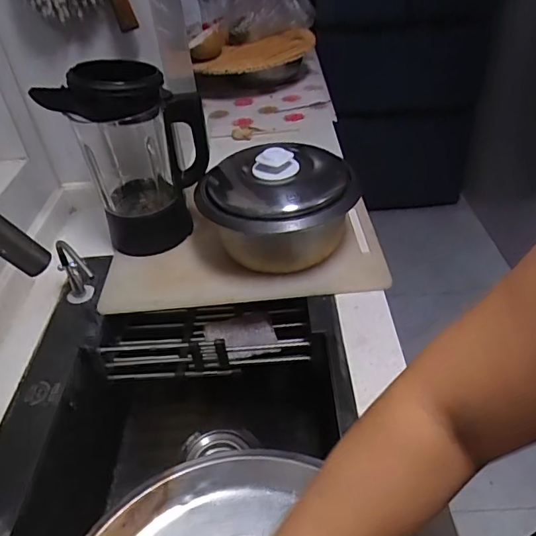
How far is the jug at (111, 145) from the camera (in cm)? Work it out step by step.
Edge pixels: (84, 61), (183, 241)
Actual size ≈ 34.6 cm
Apparent size = √((183 - 84)² + (241 - 61)²) = 205 px
Focal length ≈ 490 px
Distance = focal length × actual size / apparent size = 490 × 34.6 / 205 = 82.7 cm
